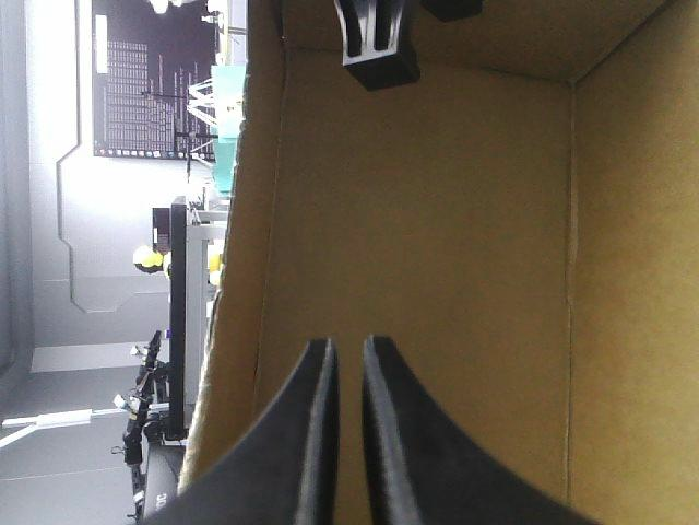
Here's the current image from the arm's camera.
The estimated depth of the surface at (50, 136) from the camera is 445.4 cm.
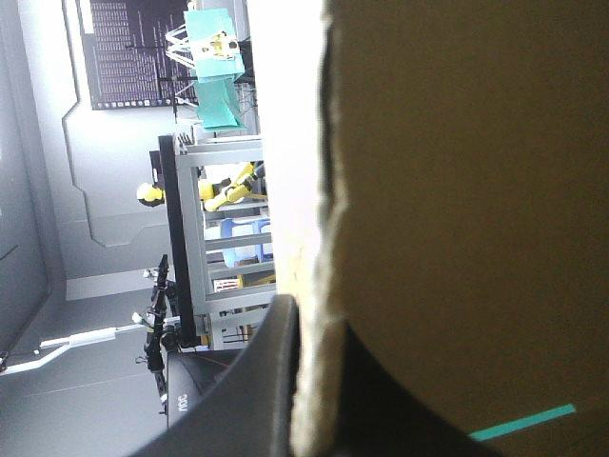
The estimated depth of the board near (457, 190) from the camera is 9.9 cm.
